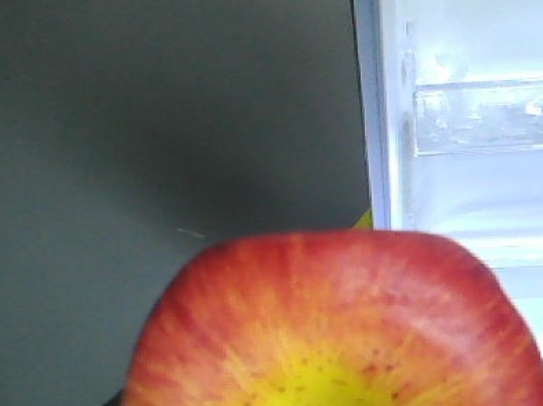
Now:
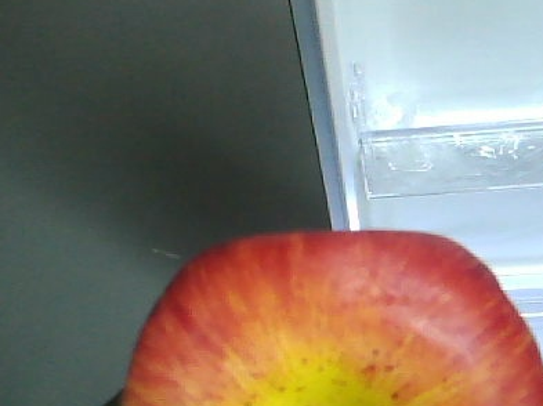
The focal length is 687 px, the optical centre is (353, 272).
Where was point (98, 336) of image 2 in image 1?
[125, 312]
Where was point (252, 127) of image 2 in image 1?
[276, 111]
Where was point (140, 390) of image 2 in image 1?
on the gripper
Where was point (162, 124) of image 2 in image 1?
[187, 108]
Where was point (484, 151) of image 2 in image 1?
[530, 109]
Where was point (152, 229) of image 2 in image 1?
[178, 210]
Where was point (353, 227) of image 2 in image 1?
[393, 190]
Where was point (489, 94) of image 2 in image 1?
[534, 56]
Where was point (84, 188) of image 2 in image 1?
[111, 169]
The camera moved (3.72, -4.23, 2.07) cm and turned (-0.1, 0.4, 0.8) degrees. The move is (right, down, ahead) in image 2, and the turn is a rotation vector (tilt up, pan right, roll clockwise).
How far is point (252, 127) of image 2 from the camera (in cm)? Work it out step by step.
Match in image 1: (276, 111)
Lens distortion: small
Without the rotation = (276, 111) rotated by (0.1, -0.4, -0.8) degrees = (269, 111)
Disparity in x = 269 - 252 = 17 px
Pixels from centre = 269 - 353 = -84 px
Depth = (focal length × move right - pixels from centre × move ahead) / disparity = (687 × 3.72 - (-84) × 2.07) / 17 = (2555.64 - (-173.88)) / 17 = 2729.52 / 17 = 160.6 cm
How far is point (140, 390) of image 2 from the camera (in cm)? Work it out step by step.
Match in image 1: it moves with the camera, so can't triangulate
Depth ≈ 10.7 cm
